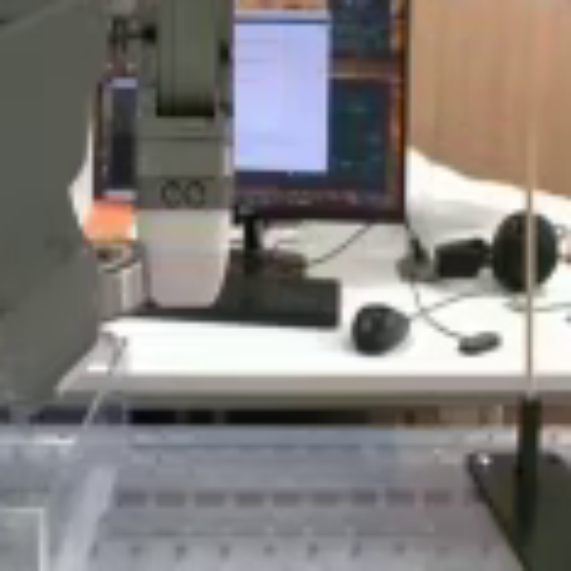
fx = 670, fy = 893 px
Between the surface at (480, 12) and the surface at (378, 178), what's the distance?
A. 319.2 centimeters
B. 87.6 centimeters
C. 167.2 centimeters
C
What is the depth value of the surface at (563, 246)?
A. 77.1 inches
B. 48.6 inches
B
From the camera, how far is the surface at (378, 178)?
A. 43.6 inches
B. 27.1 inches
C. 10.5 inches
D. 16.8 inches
A
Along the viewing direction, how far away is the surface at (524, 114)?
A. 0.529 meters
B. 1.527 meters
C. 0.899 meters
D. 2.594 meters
D
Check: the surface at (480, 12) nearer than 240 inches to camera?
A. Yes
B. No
A
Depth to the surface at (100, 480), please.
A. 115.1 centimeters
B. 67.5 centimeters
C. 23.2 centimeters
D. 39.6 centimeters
D
